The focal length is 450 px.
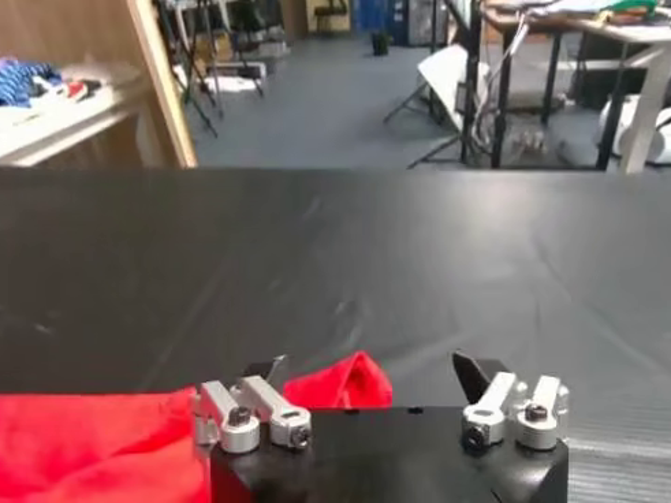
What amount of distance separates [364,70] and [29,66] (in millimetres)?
4154

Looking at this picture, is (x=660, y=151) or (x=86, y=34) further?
(x=660, y=151)

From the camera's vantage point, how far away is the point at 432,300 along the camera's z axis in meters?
0.33

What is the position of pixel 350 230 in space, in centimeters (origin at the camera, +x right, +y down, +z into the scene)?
(1.4, -2.0, 42.2)

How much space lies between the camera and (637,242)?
1.203 ft

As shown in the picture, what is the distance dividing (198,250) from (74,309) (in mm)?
109

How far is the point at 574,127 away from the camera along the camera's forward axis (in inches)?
112.80

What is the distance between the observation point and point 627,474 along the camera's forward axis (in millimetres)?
210

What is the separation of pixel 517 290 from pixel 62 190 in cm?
53.1

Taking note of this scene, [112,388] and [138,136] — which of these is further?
[138,136]

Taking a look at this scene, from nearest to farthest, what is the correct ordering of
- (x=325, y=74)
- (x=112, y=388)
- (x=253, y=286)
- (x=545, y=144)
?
(x=112, y=388) < (x=253, y=286) < (x=545, y=144) < (x=325, y=74)

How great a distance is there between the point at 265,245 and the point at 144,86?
0.93 m

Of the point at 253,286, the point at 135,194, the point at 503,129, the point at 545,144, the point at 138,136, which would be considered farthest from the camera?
the point at 545,144

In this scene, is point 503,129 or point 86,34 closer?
point 86,34

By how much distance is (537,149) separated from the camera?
253.0 centimetres

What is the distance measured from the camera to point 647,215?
402mm

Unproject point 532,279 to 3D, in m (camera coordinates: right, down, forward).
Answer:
(0.151, 0.022, 0.340)

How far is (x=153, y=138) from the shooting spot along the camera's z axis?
1213 millimetres

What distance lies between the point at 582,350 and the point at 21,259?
48.1cm

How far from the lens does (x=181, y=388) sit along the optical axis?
0.922 feet

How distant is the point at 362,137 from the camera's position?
3010mm

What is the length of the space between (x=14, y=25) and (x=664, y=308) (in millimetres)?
1656

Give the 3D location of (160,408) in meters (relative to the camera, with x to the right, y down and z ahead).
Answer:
(-0.099, 0.088, 0.255)
